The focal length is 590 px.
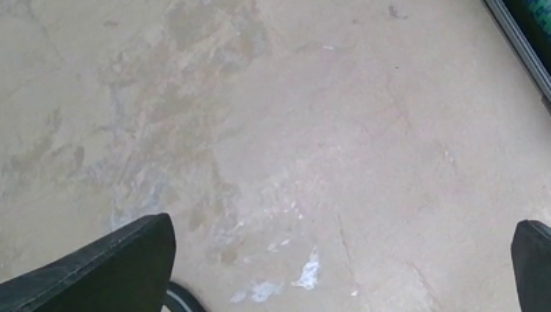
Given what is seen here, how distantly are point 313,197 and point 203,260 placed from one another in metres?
0.095

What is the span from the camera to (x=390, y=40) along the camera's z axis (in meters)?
0.410

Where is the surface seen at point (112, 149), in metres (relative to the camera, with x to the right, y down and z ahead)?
(-0.126, -0.005, 0.492)

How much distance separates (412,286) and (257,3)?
0.241m

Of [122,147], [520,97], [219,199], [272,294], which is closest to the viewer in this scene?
[520,97]

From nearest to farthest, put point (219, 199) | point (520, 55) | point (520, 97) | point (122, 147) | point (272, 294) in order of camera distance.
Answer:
point (520, 55)
point (520, 97)
point (272, 294)
point (219, 199)
point (122, 147)

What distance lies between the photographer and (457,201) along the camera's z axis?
0.376m

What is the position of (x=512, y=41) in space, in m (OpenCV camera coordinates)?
(0.145, -0.070, 0.342)

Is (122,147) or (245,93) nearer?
(245,93)

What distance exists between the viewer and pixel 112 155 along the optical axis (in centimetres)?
49.1

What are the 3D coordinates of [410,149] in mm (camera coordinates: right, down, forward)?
(92, -4, 394)

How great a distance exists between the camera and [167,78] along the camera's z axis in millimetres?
482

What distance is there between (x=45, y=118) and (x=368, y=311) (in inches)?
12.37

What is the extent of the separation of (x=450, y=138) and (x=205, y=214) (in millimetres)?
187

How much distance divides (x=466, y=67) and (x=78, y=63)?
0.322m

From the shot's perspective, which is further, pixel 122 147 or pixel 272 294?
pixel 122 147

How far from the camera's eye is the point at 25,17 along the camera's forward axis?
0.552 metres

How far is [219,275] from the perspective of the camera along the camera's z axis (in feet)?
1.438

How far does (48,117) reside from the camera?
0.524 metres

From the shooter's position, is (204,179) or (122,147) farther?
(122,147)

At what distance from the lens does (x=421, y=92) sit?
0.396 metres

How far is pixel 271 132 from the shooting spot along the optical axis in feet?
1.438

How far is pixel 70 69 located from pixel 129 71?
5.9 centimetres
